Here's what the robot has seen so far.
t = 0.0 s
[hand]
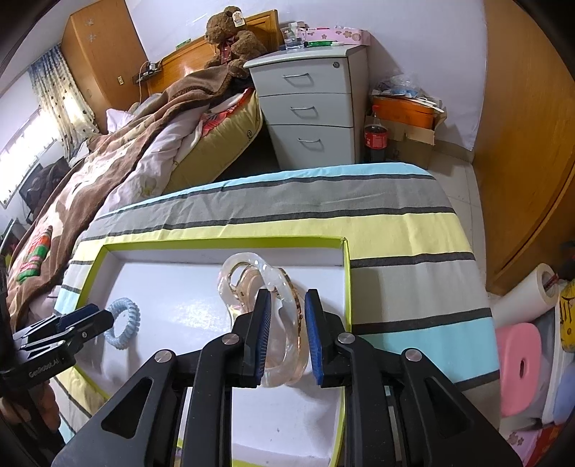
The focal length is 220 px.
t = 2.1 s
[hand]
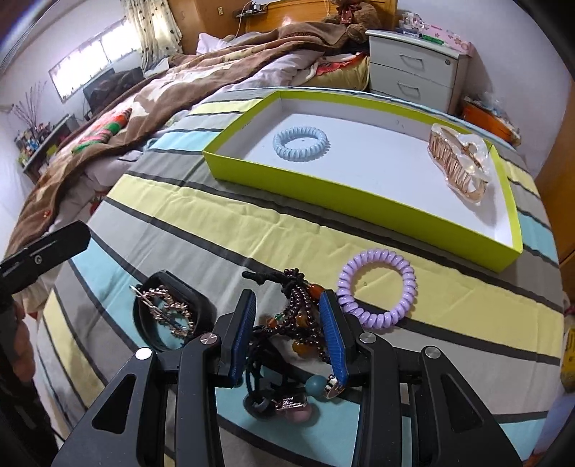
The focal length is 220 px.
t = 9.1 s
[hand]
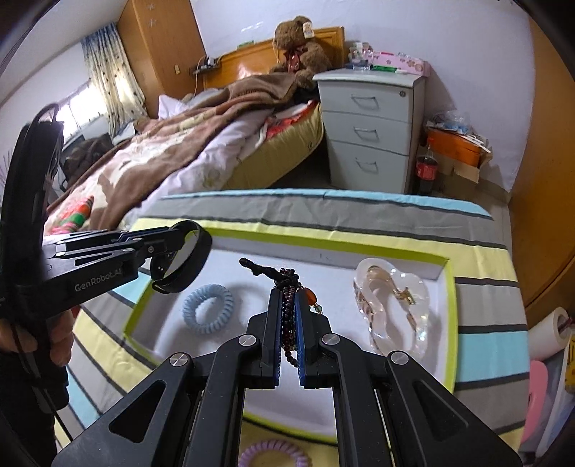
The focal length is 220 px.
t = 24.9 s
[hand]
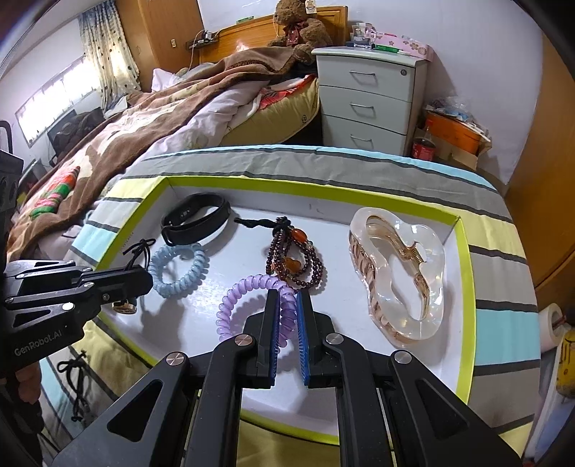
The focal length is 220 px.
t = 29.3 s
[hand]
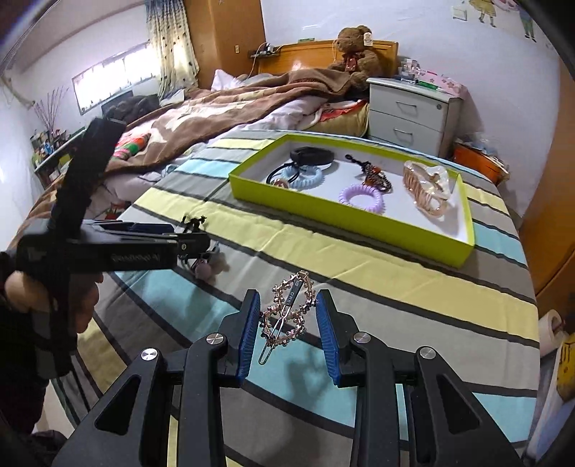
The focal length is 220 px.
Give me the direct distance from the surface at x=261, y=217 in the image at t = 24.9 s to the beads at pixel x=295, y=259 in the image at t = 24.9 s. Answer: roughly 5.5 centimeters
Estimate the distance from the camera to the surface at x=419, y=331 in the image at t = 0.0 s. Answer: roughly 12.3 centimeters
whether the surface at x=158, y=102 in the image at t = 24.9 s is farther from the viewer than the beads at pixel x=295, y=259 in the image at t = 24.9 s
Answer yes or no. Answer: yes
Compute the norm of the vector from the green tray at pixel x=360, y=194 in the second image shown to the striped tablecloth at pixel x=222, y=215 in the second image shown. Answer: roughly 11.1 centimeters
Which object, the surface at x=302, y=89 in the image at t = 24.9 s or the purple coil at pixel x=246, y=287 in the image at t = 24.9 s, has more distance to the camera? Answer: the surface at x=302, y=89 in the image at t = 24.9 s
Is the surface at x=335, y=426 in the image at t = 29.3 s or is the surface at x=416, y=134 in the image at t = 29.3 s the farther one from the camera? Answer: the surface at x=416, y=134 in the image at t = 29.3 s
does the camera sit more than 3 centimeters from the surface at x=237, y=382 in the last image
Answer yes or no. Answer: yes
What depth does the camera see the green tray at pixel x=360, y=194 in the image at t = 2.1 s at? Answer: roughly 13.3 centimeters
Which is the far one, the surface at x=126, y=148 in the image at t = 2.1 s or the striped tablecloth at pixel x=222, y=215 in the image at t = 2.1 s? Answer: the surface at x=126, y=148 in the image at t = 2.1 s
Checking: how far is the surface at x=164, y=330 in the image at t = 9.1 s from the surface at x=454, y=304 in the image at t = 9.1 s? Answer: roughly 26.9 centimeters
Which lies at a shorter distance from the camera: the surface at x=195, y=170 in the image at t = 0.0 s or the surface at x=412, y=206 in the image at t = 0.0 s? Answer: the surface at x=412, y=206 in the image at t = 0.0 s
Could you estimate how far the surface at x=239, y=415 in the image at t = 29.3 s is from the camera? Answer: roughly 11.1 centimeters
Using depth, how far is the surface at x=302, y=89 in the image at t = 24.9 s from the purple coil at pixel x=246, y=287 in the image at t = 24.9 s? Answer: roughly 91.2 centimeters
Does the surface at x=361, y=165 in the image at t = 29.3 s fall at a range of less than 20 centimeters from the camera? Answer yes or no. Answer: no
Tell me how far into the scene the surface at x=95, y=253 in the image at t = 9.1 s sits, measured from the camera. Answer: roughly 10.1 centimeters
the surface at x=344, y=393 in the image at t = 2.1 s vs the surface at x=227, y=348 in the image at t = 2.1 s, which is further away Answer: the surface at x=344, y=393 in the image at t = 2.1 s
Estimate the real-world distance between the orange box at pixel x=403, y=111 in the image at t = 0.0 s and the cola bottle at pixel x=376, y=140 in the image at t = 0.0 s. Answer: roughly 20.6 centimeters
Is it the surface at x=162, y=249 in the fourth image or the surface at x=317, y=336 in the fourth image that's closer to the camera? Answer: the surface at x=317, y=336 in the fourth image
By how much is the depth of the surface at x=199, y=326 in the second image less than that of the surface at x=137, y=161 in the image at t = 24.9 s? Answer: 32.9 centimeters
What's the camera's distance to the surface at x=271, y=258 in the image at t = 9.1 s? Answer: roughly 23.1 centimeters
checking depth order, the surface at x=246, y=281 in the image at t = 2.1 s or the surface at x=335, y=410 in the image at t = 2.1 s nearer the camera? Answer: the surface at x=335, y=410 in the image at t = 2.1 s
